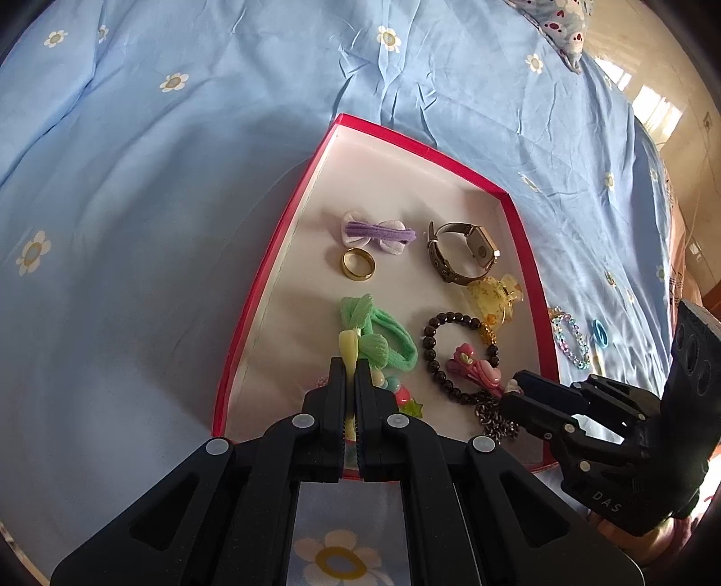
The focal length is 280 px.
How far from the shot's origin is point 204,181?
0.189 m

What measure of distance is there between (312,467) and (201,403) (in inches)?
2.99

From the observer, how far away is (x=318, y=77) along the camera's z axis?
0.302m

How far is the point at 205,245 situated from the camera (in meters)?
0.156

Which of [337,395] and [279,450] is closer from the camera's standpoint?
[279,450]

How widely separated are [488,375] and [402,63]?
429 millimetres

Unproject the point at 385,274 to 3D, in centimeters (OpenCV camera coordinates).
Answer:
(2.5, -1.5, 18.3)

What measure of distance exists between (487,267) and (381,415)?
0.174m

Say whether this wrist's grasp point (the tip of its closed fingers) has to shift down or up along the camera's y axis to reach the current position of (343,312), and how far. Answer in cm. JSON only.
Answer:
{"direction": "up", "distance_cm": 2.6}

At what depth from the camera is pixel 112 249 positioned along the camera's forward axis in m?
0.144

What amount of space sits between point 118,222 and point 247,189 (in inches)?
4.32

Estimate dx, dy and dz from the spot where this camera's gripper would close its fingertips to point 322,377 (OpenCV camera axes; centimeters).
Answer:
(-1.2, 0.5, 0.4)

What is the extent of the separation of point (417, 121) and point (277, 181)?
0.272 m

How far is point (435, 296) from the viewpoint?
0.614 feet

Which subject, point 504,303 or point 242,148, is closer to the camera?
point 504,303

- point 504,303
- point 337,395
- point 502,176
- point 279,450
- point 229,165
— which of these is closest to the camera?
point 279,450

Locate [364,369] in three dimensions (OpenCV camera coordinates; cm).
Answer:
(0.7, 2.9, 10.8)

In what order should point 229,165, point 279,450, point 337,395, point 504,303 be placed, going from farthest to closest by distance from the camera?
point 229,165, point 504,303, point 337,395, point 279,450

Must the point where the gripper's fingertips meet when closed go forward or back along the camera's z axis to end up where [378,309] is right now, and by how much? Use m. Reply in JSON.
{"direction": "forward", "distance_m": 0.025}

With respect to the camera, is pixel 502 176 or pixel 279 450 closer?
pixel 279 450

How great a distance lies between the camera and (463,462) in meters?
0.062

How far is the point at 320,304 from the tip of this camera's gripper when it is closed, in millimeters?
42

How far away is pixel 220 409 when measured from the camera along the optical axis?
0.090 metres

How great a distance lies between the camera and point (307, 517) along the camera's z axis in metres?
0.099

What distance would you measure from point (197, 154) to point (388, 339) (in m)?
0.233

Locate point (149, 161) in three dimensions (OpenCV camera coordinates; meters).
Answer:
(-0.185, -0.126, 0.188)

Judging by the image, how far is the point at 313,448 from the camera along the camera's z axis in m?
0.070
